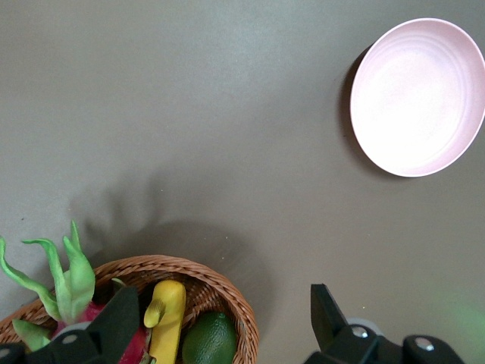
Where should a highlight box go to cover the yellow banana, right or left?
left
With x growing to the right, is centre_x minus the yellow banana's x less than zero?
no
